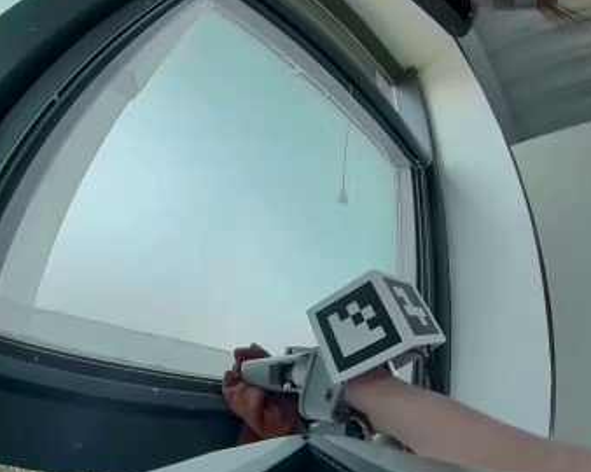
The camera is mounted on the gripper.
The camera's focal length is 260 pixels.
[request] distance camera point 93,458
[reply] 14.1 centimeters.
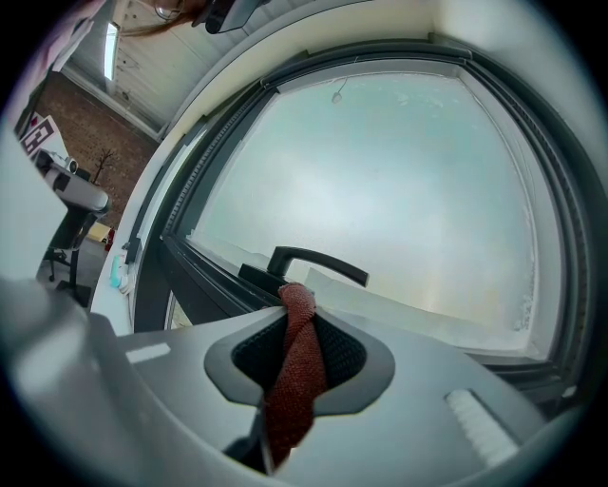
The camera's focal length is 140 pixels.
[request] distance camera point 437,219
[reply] 14.5 centimeters.
